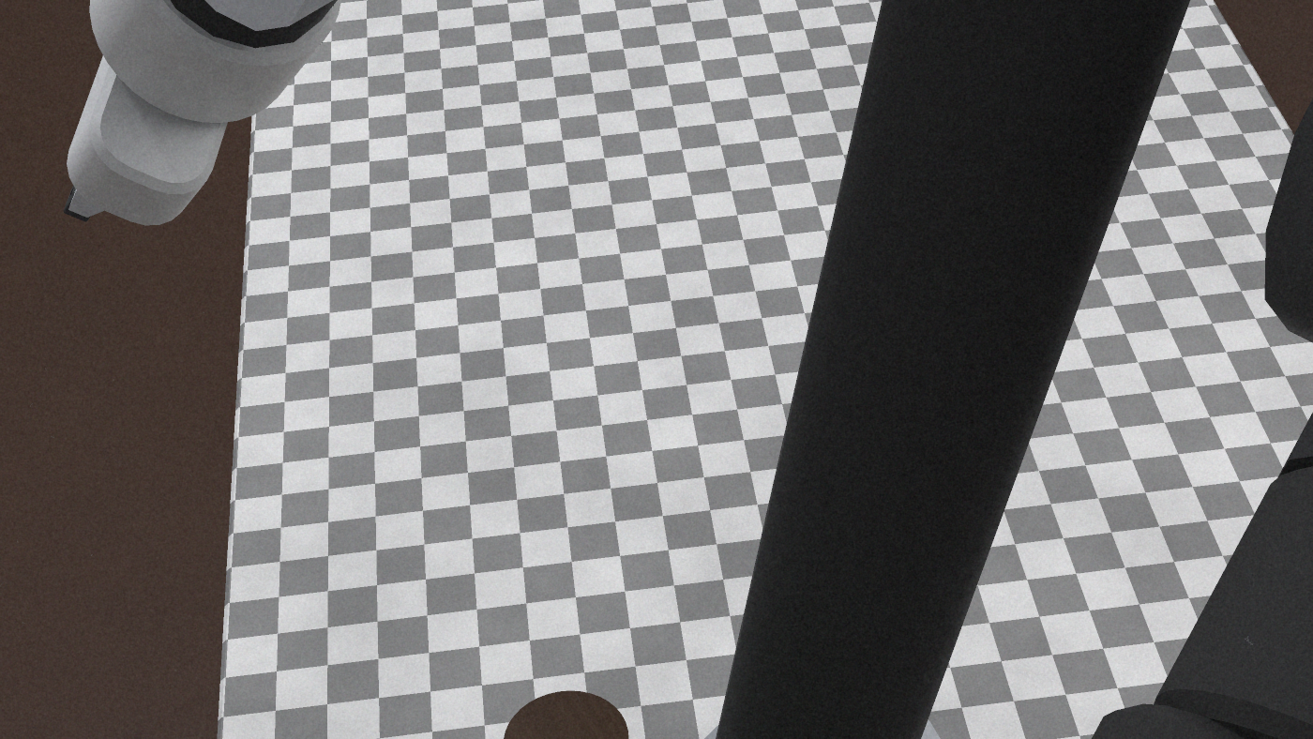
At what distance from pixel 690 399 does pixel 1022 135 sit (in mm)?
615

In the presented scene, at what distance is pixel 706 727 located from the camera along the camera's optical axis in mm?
886

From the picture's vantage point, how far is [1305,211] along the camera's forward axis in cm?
36.2

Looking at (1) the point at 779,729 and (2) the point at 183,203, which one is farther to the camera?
(2) the point at 183,203

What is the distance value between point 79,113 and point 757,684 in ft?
6.925

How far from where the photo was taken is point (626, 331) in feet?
3.552

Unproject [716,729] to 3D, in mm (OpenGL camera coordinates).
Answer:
(20, -122, -715)

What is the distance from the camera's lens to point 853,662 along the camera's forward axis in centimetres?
57.9

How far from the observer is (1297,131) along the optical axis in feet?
1.176

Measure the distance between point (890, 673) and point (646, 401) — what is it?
46.7cm

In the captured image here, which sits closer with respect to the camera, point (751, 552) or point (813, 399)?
point (813, 399)

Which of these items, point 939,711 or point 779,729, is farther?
point 939,711

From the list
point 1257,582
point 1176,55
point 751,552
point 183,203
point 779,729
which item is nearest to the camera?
point 1257,582

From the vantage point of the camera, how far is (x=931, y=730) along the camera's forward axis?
0.697 metres

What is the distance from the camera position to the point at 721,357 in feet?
3.488

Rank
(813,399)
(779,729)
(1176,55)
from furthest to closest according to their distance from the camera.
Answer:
(1176,55)
(779,729)
(813,399)

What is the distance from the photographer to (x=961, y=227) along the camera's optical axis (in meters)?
0.454

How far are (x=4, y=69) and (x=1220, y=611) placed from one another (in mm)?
2507

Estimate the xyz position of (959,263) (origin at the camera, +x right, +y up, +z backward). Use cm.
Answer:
(6.6, 2.3, -46.2)

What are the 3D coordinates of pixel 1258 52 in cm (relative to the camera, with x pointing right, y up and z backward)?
(71.6, 37.6, -251.1)

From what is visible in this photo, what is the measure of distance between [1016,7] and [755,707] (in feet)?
0.898

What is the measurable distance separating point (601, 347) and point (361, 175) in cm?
21.1

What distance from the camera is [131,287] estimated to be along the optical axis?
2290mm
